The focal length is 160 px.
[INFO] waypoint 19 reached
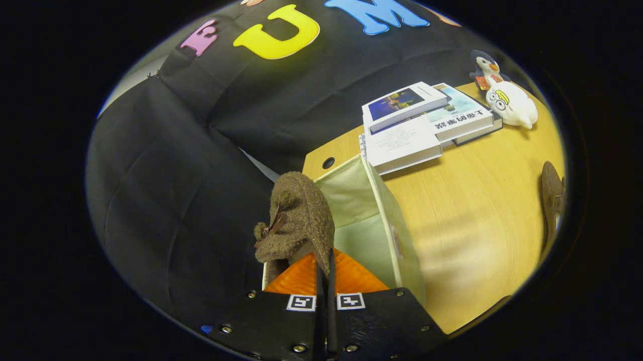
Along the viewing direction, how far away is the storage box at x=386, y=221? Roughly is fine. approximately 0.14 metres
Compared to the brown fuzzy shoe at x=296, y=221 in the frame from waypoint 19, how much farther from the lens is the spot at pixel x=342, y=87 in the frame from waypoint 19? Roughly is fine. approximately 0.39 metres
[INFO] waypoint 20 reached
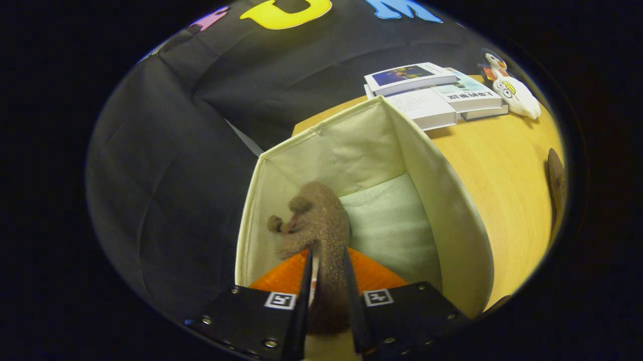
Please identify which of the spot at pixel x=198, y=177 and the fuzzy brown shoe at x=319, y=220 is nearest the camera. the fuzzy brown shoe at x=319, y=220
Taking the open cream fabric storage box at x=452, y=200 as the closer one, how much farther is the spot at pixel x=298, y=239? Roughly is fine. approximately 0.06 metres
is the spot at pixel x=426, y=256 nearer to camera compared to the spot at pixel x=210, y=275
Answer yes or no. yes
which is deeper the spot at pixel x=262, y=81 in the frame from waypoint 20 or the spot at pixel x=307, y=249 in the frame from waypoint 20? the spot at pixel x=262, y=81 in the frame from waypoint 20
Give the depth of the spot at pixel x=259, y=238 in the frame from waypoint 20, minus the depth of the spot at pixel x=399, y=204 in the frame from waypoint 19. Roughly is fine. -0.17 metres
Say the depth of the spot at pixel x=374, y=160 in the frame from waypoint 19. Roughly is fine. approximately 0.33 metres
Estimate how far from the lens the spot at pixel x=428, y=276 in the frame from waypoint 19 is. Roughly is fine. approximately 0.19 metres
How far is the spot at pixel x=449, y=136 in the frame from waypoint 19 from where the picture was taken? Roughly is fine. approximately 0.25 metres
